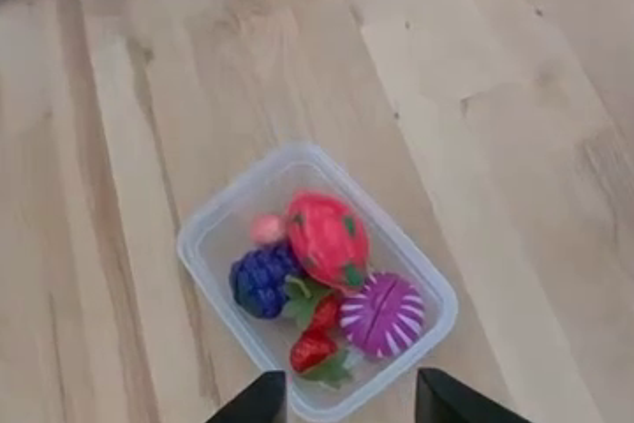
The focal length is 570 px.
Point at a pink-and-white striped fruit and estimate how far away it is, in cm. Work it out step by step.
Pixel: (384, 309)
Edge pixels: (354, 346), (414, 286)
Apparent size = sqrt((414 - 354)^2 + (346 - 286)^2) = 85 px
Real size: about 5.5 cm
Depth = focal length * real size / apparent size = 570 * 5.5 / 85 = 36.9 cm
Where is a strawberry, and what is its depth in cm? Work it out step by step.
Pixel: (317, 356)
Edge pixels: (305, 378), (335, 344)
Apparent size = sqrt((335 - 305)^2 + (378 - 344)^2) = 45 px
Real size: about 3.0 cm
Depth = focal length * real size / apparent size = 570 * 3.0 / 45 = 38.0 cm
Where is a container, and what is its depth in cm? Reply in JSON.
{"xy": [298, 168], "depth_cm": 39.9}
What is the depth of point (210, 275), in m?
0.403
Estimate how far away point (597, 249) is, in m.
0.381
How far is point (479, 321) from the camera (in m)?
0.384
